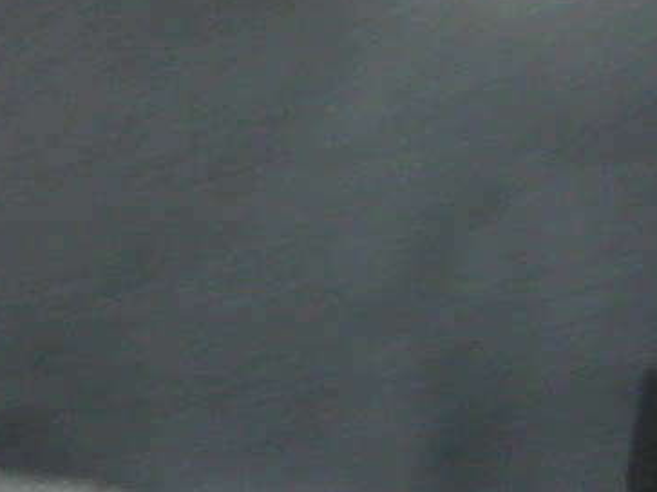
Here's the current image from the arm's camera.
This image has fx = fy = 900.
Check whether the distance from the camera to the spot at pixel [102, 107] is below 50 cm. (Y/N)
Y
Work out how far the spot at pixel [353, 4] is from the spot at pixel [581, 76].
around 9.8 cm
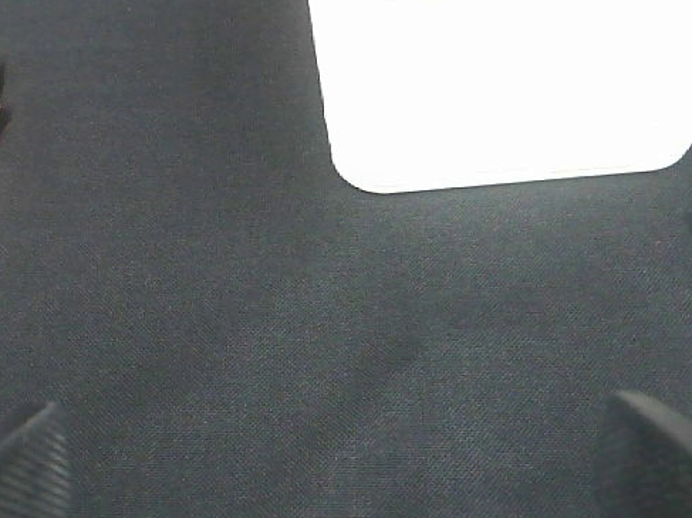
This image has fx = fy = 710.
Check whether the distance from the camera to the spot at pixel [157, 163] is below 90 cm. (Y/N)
Y
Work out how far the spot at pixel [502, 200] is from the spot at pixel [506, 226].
around 1.9 cm
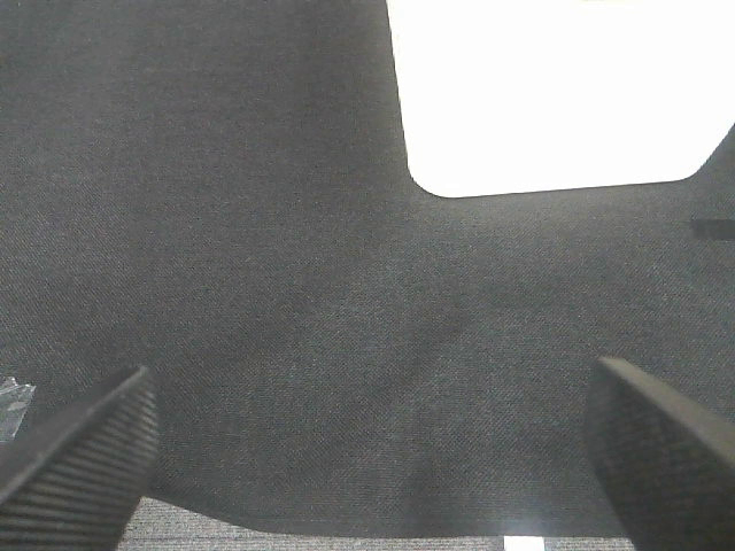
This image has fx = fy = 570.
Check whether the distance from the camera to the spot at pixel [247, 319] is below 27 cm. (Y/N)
N
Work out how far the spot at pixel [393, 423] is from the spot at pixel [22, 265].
around 27.8 cm
